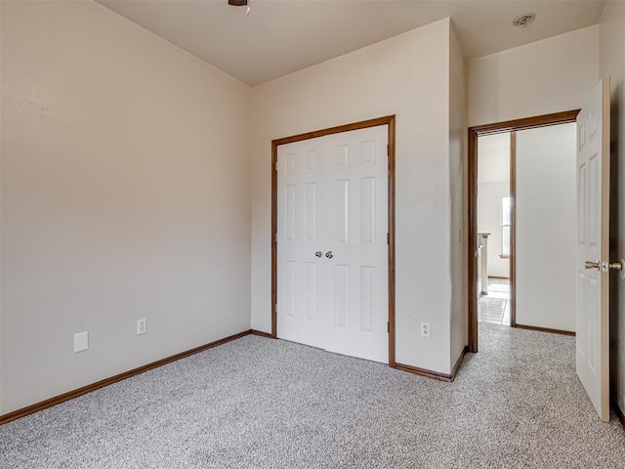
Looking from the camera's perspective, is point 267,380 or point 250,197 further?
point 250,197

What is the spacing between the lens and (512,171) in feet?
13.1

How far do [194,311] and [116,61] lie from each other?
2.09 metres

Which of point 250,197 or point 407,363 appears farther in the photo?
point 250,197

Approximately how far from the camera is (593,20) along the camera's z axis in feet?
8.06

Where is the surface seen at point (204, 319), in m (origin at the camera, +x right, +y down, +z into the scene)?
(-1.02, 0.81, 3.10)

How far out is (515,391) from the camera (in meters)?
2.25

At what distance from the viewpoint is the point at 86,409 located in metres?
2.02

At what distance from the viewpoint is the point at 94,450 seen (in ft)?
5.36

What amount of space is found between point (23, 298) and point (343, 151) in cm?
249

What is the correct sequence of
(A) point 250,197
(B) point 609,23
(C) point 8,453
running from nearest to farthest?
(C) point 8,453
(B) point 609,23
(A) point 250,197

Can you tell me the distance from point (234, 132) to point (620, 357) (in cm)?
349

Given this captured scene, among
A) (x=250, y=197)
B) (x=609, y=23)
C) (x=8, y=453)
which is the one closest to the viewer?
(x=8, y=453)

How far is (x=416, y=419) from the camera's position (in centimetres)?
190

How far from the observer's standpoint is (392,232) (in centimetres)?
265

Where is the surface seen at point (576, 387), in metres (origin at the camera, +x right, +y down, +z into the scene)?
(1.85, 1.07, 2.29)

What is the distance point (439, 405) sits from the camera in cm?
207

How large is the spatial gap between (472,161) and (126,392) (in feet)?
11.0

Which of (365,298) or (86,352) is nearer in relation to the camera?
(86,352)

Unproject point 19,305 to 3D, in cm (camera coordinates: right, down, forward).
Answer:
(-173, 42, 193)

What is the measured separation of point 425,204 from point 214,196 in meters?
1.94

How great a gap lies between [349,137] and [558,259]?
2804 mm

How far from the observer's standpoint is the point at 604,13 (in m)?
2.33
